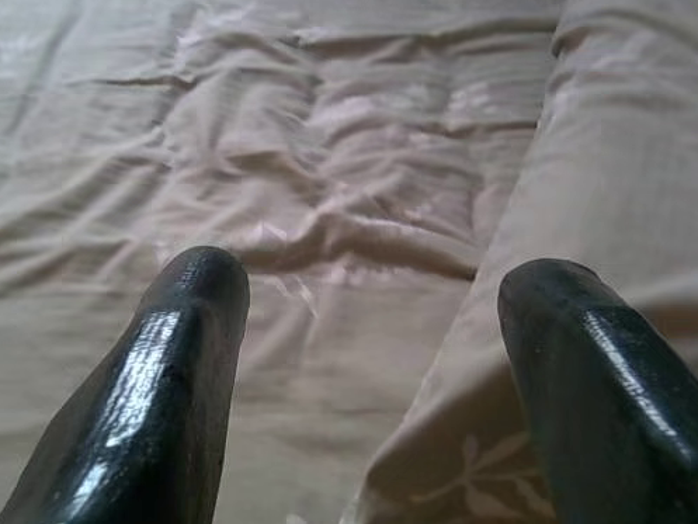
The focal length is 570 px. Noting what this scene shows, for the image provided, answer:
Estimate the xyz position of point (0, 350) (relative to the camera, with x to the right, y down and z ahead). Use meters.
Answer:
(-0.194, 0.049, 0.305)

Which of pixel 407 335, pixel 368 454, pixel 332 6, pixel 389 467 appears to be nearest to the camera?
pixel 389 467

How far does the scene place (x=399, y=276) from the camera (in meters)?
0.344

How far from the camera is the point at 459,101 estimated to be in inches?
18.10

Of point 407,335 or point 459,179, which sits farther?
point 459,179

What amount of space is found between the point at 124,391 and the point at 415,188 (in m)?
0.344

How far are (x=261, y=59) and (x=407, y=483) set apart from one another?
38.2 centimetres

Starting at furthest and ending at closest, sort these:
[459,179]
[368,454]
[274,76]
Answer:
1. [274,76]
2. [459,179]
3. [368,454]

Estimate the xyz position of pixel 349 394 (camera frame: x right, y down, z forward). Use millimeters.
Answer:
(0, 69, 293)

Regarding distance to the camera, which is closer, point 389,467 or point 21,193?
point 389,467

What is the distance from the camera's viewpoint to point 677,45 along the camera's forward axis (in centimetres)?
34.7

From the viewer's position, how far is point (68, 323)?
0.316 m

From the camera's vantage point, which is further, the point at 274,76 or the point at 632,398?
the point at 274,76

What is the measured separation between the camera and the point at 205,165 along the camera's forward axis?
400 millimetres

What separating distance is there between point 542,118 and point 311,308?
0.209 meters

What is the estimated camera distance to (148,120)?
0.432 metres

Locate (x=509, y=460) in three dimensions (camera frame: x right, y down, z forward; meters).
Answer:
(0.070, 0.087, 0.246)

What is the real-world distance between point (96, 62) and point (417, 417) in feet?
1.393

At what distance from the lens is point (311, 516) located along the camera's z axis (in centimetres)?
25.5

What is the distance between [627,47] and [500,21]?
190 millimetres

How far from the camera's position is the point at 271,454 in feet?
0.897

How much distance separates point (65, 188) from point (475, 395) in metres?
0.310

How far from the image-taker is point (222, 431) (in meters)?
0.090
